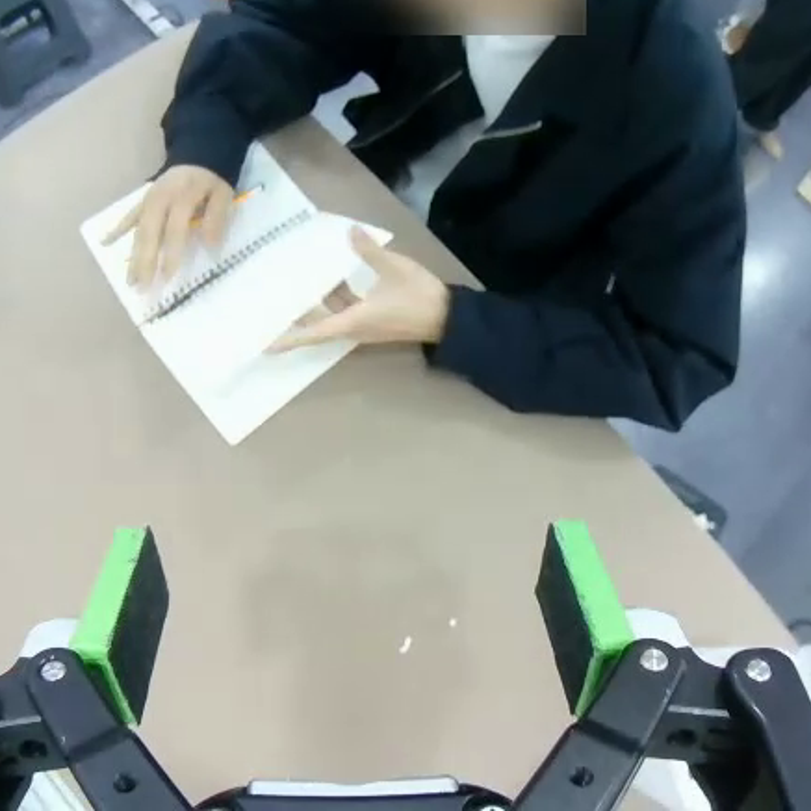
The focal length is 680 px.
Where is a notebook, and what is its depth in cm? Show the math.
Position in the image: (210, 320)
Edges: (149, 342), (314, 210)
Size in the image = √((314 - 149)² + (342 - 210)²) = 211 px
Actual size ≈ 20.7 cm
Depth = focal length × actual size / size in the image = 680 × 20.7 / 211 = 66.7 cm
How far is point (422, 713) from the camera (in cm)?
51.4
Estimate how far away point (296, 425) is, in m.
0.585
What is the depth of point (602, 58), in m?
0.488
